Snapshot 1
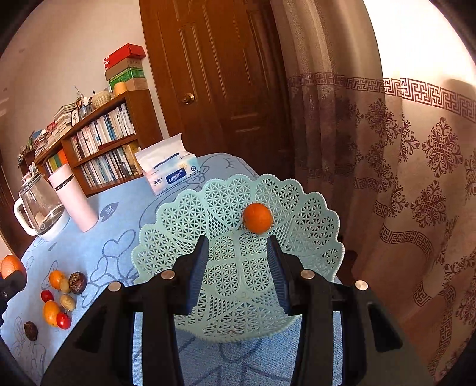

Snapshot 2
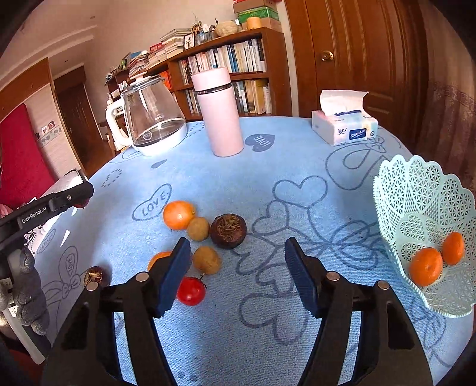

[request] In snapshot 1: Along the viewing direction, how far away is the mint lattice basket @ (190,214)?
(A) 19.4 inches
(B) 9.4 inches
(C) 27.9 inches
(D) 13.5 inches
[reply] B
